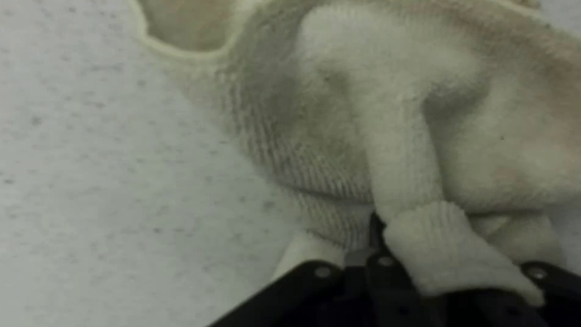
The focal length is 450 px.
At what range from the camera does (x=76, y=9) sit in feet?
0.49

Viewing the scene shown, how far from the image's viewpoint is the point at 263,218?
171mm

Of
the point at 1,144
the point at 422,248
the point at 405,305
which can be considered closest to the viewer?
the point at 405,305

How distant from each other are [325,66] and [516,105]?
0.204ft

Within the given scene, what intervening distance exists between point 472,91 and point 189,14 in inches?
3.58

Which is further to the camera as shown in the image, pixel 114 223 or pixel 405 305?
pixel 114 223

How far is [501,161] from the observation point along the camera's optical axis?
0.14m

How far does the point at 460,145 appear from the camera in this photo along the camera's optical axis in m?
0.14

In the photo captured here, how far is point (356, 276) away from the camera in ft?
0.41

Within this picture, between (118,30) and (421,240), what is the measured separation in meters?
0.12

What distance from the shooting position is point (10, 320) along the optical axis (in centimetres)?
19.6

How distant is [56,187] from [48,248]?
28mm

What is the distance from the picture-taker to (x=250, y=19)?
13.4cm

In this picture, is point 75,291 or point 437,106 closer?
point 437,106

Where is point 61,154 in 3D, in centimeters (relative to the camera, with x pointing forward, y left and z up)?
(16.7, 8.3, 0.3)

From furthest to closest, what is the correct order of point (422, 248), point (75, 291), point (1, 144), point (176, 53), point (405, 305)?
point (75, 291), point (1, 144), point (176, 53), point (422, 248), point (405, 305)

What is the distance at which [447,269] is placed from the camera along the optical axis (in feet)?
0.36

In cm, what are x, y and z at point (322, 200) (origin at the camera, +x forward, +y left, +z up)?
(15.5, -1.1, -1.3)

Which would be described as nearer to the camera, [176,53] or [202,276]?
[176,53]

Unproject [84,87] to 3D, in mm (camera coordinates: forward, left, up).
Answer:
(157, 70, 26)

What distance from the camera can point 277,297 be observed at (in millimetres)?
108

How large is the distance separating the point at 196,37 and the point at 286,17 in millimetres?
30
